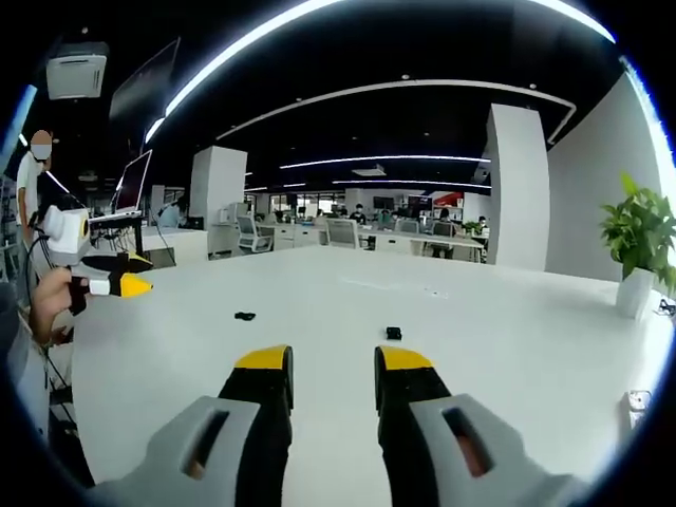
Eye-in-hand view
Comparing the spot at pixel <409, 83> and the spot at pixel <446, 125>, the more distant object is the spot at pixel <446, 125>.
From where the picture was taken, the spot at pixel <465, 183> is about four hundred seventeen centimetres away.
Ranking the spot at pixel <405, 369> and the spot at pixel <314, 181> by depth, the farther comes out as the spot at pixel <314, 181>.
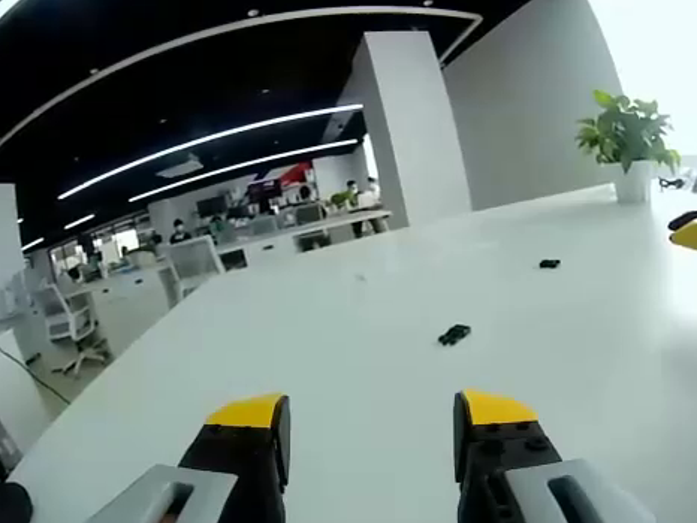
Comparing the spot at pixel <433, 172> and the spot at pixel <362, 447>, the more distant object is the spot at pixel <433, 172>.
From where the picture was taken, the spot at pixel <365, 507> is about twelve centimetres away.
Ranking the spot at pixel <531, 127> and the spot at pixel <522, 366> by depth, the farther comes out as the spot at pixel <531, 127>.
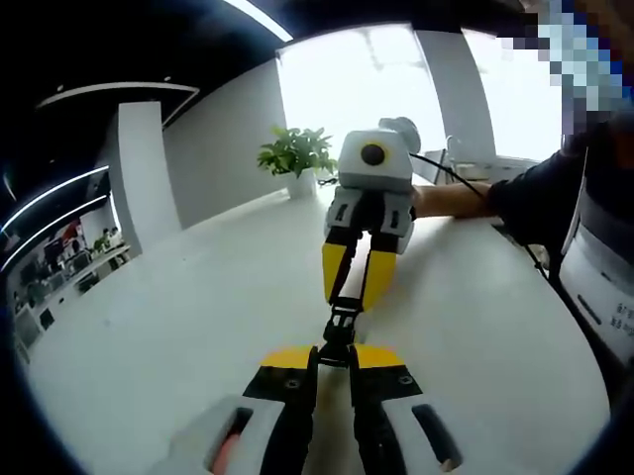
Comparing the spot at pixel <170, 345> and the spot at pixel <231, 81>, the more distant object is the spot at pixel <231, 81>.
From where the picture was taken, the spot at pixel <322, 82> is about two hundred centimetres away.
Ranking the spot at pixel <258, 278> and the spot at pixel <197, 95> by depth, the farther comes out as the spot at pixel <197, 95>.
